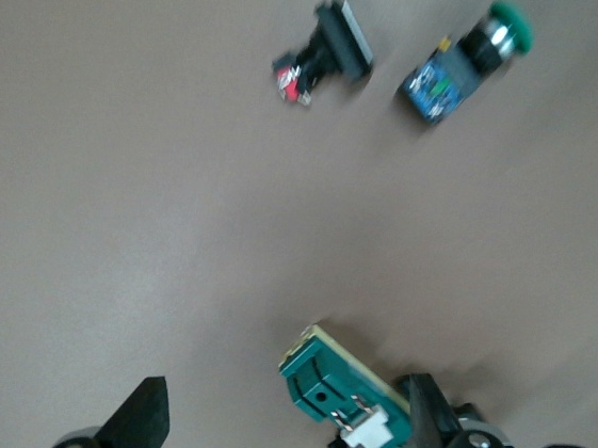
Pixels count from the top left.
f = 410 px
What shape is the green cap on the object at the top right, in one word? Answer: Round
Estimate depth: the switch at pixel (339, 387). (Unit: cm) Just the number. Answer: 30.6
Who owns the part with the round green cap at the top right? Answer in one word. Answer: Unknown
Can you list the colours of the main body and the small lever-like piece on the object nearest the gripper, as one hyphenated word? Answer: Teal-white
